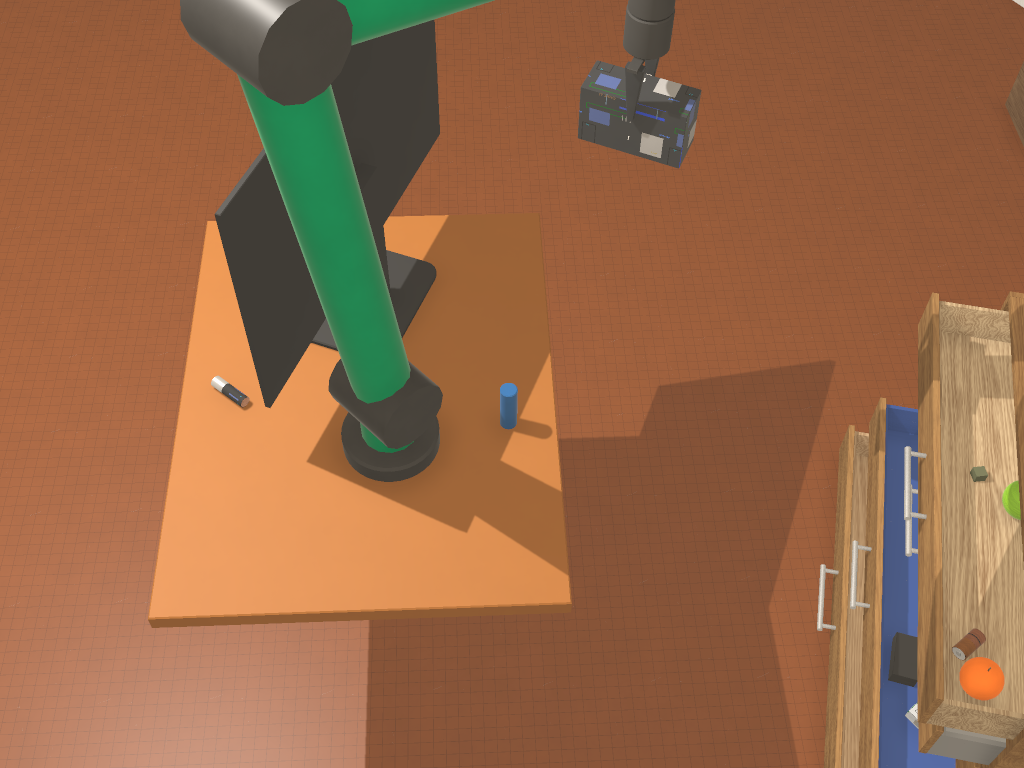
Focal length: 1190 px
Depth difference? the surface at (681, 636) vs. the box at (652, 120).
approx. 0.70 meters

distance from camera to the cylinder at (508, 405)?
approx. 1.74 meters

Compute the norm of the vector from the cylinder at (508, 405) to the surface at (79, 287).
approx. 1.60 meters

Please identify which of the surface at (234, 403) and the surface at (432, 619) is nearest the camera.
the surface at (234, 403)

